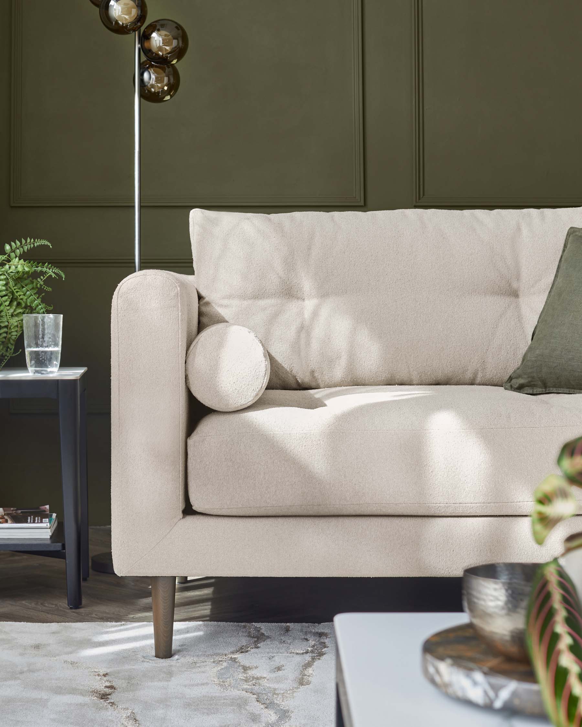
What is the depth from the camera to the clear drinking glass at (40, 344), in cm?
315.2
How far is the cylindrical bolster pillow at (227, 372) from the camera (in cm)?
282.2
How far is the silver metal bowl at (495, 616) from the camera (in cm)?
161.8
